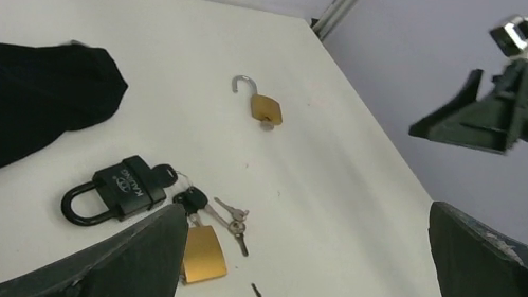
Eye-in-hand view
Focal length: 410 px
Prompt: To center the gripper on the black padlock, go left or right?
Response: Left.

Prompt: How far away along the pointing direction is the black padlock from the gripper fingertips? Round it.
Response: 0.15m.

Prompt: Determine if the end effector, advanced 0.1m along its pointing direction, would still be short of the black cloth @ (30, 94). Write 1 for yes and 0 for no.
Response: 1

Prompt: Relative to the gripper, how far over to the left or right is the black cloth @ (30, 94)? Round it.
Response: 0.25m to the left.

